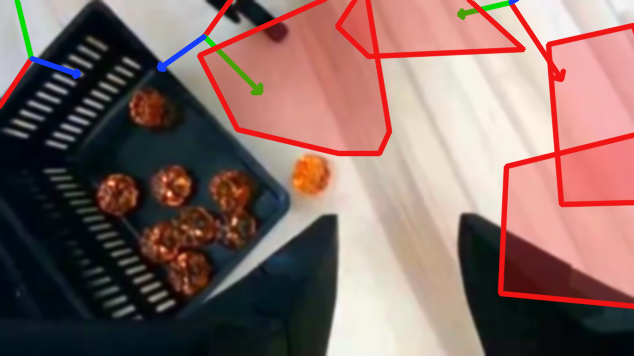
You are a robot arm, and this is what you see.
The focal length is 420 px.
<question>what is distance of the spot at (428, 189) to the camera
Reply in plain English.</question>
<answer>Along the camera's viewing axis, the spot at (428, 189) is 22.9 cm out.</answer>
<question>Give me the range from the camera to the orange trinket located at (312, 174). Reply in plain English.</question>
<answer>Relative to the camera, the orange trinket located at (312, 174) sits at a depth of 23.7 cm.</answer>
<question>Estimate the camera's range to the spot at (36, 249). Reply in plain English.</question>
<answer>The depth at the spot at (36, 249) is 21.7 cm.</answer>
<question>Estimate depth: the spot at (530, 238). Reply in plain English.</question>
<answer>From the lens, the spot at (530, 238) is about 21.3 cm away.</answer>
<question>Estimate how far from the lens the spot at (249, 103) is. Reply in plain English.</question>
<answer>Seen from the camera, the spot at (249, 103) lies at a depth of 25.9 cm.</answer>
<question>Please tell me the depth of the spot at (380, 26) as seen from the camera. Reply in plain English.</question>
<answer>Measured from the camera, the spot at (380, 26) is 24.3 cm away.</answer>
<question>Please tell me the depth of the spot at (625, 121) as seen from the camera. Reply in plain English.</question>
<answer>The z-distance from the camera to the spot at (625, 121) is 20.6 cm.</answer>
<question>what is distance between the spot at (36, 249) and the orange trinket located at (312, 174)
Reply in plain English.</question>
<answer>The segment joining the spot at (36, 249) and the orange trinket located at (312, 174) has a length of 13.9 cm.</answer>
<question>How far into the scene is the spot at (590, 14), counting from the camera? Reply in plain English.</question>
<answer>From the lens, the spot at (590, 14) is about 21.4 cm away.</answer>
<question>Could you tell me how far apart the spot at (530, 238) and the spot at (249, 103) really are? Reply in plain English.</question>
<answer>Between the spot at (530, 238) and the spot at (249, 103), the distance is 17.8 cm.</answer>
